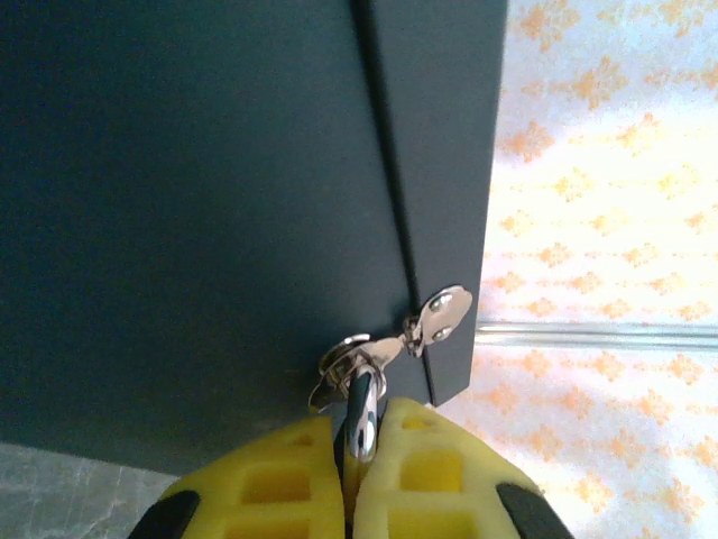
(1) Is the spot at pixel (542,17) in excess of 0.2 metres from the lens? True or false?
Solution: true
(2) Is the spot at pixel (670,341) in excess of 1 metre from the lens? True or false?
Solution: false
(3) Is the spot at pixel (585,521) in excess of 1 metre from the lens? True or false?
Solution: false
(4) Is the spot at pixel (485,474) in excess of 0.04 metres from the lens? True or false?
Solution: true
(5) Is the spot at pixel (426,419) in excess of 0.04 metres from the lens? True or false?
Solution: true
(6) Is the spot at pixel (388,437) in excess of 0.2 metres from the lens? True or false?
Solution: false
